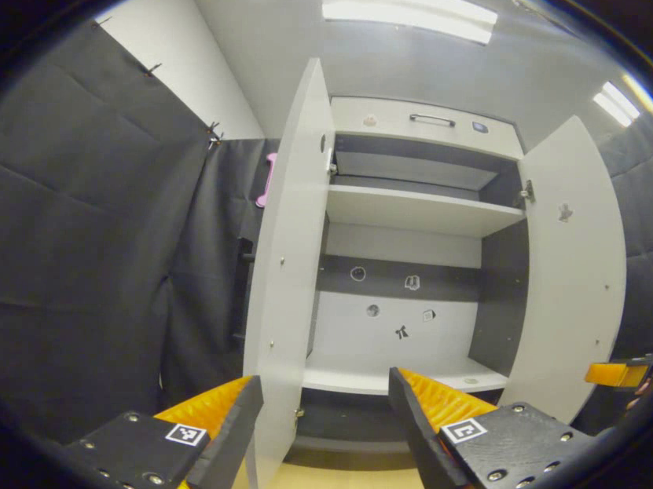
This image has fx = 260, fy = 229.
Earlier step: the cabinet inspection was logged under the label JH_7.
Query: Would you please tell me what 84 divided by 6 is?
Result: 14
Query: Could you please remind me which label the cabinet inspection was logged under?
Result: The cabinet inspection was logged under the label JH_7.
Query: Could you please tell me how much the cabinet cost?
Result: I'm sorry, but I can't tell the cabinet's price from the photo.
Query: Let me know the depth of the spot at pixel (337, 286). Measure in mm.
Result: 770
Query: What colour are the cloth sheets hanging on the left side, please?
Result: Black
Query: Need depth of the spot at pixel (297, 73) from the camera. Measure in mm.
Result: 1729
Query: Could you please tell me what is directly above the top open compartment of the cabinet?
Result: A drawer front with a handle
